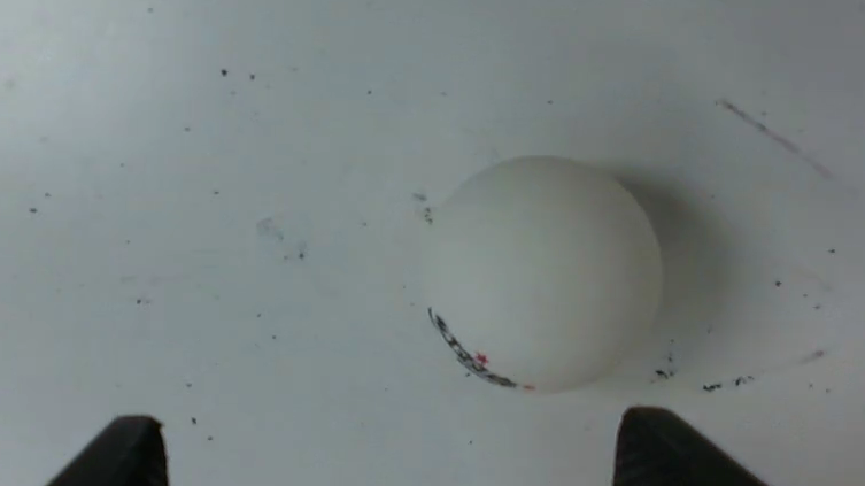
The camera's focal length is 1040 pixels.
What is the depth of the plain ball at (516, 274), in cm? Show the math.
Actual size: about 3.8 cm
Opposite edges: (426, 274), (661, 274)
Apparent size = 661 - 426 = 235 px
Distance from the camera = focal length * actual size / apparent size = 1040 * 3.8 / 235 = 16.8 cm
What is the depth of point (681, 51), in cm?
19.4
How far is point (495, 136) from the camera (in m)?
0.200
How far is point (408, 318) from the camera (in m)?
0.204
